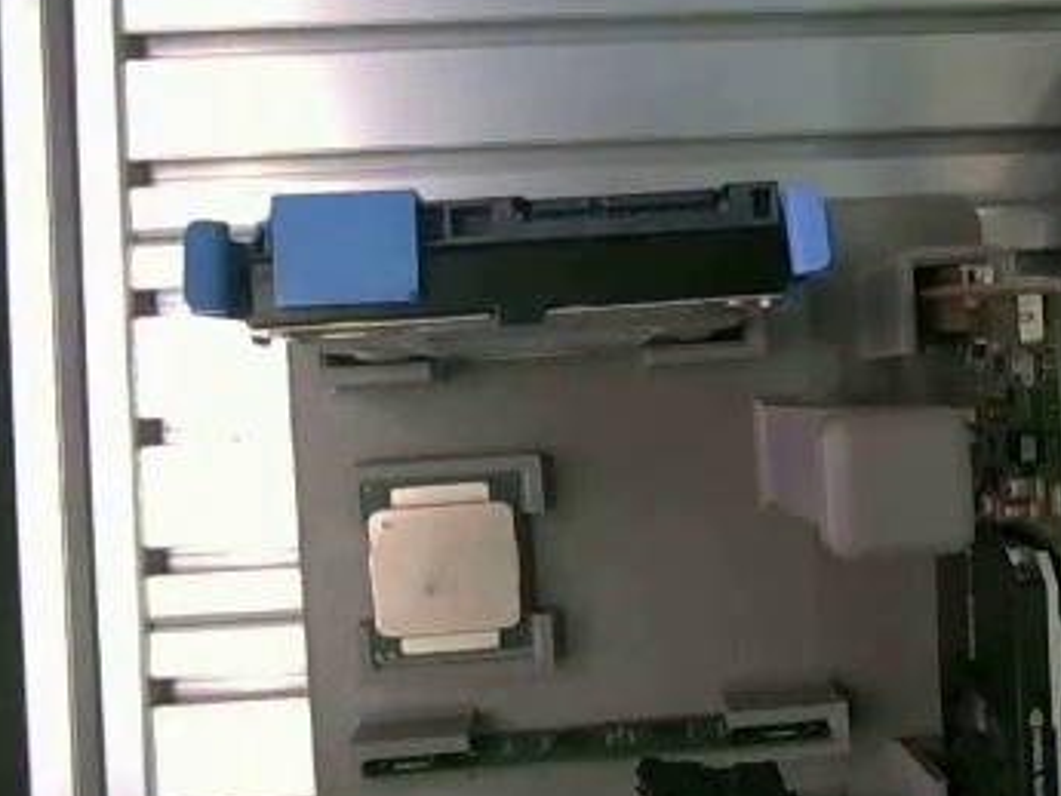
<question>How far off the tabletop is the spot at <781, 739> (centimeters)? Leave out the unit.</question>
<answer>2.7</answer>
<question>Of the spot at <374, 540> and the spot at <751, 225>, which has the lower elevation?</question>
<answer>spot at <374, 540></answer>
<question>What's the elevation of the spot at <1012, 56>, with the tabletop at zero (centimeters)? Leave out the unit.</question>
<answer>0.0</answer>
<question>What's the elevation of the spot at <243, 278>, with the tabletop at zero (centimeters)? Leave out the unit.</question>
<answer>15.6</answer>
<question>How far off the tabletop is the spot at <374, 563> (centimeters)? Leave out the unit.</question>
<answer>2.2</answer>
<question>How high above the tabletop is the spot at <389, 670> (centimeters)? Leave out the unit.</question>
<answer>1.7</answer>
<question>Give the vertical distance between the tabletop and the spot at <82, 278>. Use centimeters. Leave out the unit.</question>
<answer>0.0</answer>
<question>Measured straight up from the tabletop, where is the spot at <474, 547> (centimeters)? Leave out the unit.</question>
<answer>2.2</answer>
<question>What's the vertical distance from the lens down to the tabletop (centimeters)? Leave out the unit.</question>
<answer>38.1</answer>
